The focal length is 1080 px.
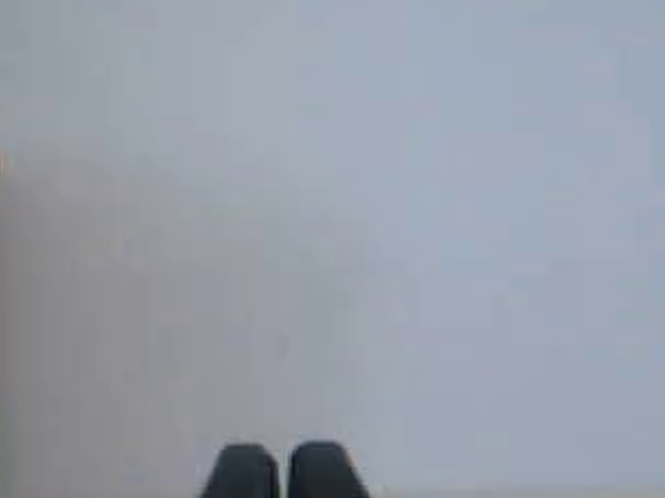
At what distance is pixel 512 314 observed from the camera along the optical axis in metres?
0.670

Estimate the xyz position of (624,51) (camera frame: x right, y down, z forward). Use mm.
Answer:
(167, -113, 626)

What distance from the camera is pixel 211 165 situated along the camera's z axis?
63.8 cm

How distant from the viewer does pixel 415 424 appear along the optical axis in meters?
0.688

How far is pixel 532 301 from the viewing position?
2.189 feet

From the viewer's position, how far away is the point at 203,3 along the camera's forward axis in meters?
0.611

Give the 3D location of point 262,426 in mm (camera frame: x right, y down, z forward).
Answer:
(-45, 113, 686)

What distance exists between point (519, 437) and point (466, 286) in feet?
0.351

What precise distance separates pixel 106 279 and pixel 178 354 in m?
0.065

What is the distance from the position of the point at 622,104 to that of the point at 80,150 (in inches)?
12.53

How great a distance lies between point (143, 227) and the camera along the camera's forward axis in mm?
648

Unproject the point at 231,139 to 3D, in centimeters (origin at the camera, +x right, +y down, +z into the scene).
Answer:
(-6.0, -6.5, 63.4)

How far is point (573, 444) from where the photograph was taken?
694mm

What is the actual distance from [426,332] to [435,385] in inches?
1.40

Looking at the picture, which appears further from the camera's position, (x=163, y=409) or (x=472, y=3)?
(x=163, y=409)

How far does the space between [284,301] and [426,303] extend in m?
0.088

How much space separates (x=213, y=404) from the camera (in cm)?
68.1

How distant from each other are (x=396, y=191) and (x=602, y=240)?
128 millimetres

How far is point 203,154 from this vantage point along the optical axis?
0.636 meters
